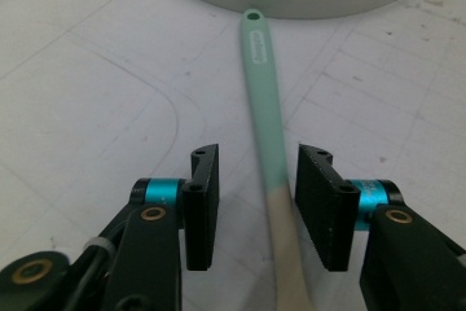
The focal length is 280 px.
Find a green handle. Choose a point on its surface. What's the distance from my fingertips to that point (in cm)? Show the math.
Where the fingertips would meet: pixel (255, 174), depth: about 11.4 cm
Green handle: pixel (259, 64), depth: about 13.3 cm
Ahead = object depth - fingertip depth = 13.3 - 11.4 = 1.9 cm
Right of the fingertips: about 0.4 cm
Down from the fingertips: about -5.1 cm
Distance = sqrt(ahead^2 + right^2 + down^2) = sqrt(1.9^2 + 0.4^2 + (-5.1)^2) = 5.5 cm
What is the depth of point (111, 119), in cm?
12.7
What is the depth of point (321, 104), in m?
0.13
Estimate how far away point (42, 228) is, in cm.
10.4
